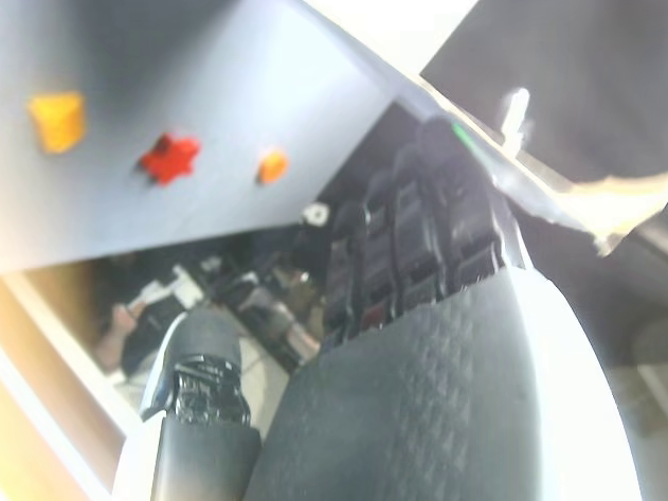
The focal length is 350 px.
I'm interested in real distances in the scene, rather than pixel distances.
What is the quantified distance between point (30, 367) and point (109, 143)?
37.9 cm

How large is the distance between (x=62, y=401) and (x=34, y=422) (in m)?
0.039

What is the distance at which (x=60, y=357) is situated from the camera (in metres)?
0.532

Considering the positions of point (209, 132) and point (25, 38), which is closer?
point (25, 38)

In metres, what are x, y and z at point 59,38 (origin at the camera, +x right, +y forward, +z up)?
(-0.182, 0.244, 0.141)

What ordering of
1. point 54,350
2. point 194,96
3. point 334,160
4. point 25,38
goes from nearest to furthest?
1. point 25,38
2. point 194,96
3. point 54,350
4. point 334,160

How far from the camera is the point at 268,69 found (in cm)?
41.0

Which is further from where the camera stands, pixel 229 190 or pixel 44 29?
pixel 229 190

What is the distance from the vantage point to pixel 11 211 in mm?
311

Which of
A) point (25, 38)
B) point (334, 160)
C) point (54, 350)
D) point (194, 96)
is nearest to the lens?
point (25, 38)

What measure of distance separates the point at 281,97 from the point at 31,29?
271 mm

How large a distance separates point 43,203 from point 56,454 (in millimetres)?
335

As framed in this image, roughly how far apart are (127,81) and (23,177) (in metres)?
0.115

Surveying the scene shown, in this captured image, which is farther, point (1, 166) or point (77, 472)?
point (77, 472)

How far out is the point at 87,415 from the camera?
0.496m

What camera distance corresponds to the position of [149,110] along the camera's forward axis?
0.339 meters

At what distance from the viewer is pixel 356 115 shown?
668 millimetres

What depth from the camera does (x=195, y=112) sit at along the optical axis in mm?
381

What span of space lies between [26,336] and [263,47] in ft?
1.730

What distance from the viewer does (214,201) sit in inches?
21.06

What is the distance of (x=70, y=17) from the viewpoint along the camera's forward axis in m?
0.239

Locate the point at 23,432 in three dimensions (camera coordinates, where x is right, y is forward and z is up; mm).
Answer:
(-390, 440, -229)

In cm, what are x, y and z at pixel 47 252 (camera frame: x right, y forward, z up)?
(-29.6, 37.5, -0.3)
